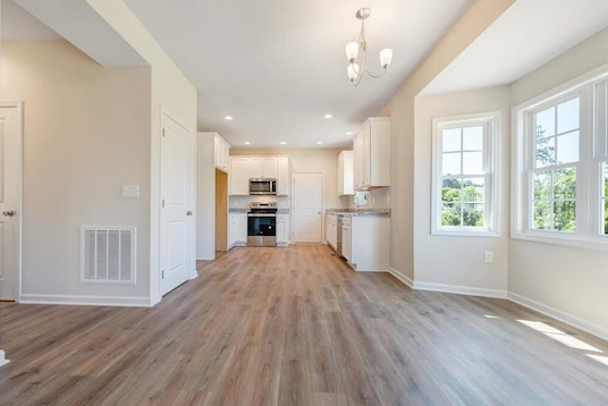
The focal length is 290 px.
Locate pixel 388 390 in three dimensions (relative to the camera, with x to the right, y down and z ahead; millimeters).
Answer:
(430, 972, 1524)

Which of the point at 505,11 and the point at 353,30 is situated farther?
the point at 353,30

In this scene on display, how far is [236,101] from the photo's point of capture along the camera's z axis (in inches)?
176

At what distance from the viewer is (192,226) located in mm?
3863

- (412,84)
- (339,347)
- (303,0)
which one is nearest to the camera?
(339,347)

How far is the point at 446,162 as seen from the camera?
366cm

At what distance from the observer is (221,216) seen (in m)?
6.72

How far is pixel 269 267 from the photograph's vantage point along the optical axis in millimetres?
4807

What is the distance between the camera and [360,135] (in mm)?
5238

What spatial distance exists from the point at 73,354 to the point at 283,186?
591cm

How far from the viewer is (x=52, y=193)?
2.70m

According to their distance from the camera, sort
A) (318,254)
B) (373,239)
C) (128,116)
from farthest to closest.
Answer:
(318,254)
(373,239)
(128,116)

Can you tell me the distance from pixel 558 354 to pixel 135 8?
4.01 m

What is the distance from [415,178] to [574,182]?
54.1 inches

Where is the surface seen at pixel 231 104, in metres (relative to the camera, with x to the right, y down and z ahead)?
(-1.15, -1.53, 4.60)

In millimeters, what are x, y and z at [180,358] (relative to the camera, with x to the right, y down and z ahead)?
(-775, 978, 1754)

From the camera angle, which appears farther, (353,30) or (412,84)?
(412,84)

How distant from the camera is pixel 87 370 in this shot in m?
1.58

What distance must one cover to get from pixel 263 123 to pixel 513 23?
4.00m

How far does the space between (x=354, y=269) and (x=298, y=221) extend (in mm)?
3384

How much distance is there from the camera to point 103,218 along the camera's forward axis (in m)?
2.73

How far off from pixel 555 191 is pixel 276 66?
3047mm

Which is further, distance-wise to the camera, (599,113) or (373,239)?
(373,239)
